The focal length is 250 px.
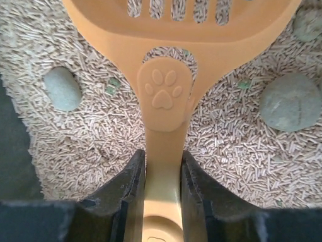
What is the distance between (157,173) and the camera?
0.127m

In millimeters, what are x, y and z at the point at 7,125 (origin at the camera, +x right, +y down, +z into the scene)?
(-107, 4, 173)

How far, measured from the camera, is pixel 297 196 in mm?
157

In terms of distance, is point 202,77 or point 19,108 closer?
point 202,77

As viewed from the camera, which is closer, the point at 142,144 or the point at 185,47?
the point at 185,47

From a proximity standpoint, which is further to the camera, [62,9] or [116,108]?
[116,108]

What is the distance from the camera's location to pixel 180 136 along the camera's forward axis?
117 millimetres

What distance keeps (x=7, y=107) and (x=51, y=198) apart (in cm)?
8.3

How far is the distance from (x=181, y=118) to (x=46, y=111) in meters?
0.111

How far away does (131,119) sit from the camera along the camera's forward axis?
179 mm

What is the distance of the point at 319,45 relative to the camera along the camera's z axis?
139 mm

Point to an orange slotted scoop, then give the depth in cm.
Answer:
(171,32), 11.4 cm

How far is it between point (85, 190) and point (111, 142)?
47 millimetres

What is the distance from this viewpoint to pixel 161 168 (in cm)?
12.6

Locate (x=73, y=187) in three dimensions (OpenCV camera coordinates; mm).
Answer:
(-70, 53, 198)

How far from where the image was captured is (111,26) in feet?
0.356

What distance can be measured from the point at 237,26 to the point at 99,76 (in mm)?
90

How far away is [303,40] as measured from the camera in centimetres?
14.0
